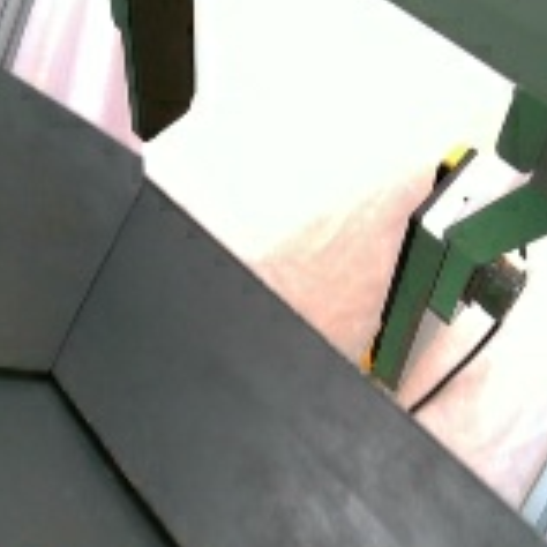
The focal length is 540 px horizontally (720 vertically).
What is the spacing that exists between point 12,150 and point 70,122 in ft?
0.274

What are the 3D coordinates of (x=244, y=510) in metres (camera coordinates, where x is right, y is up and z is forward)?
(-0.022, -0.136, 0.405)

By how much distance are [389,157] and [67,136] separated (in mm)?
330

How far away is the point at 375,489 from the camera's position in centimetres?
42.2

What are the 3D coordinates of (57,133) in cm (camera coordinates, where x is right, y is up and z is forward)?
(-21.0, 10.2, 51.9)

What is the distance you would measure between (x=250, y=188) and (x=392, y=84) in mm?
179

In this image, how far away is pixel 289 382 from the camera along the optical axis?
1.561ft

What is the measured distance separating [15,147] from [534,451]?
1.686 feet

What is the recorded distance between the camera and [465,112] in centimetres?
56.1

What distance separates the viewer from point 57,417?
1.431 ft

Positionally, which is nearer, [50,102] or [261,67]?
[50,102]

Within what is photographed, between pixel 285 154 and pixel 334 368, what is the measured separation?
0.762 ft

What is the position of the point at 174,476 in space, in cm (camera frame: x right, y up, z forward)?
(-7.8, -12.0, 41.7)

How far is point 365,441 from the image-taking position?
0.446m

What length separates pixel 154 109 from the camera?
15.2 centimetres

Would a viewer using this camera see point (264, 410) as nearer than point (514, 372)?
Yes

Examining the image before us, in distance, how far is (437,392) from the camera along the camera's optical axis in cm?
54.8

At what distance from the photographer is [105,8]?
0.851m

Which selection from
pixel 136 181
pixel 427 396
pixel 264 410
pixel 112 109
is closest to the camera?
pixel 264 410

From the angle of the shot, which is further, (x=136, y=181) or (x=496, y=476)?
(x=136, y=181)

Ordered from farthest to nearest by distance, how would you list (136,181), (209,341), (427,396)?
(136,181) → (427,396) → (209,341)

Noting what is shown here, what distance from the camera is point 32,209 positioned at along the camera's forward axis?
0.476m

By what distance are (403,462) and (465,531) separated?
0.059 metres
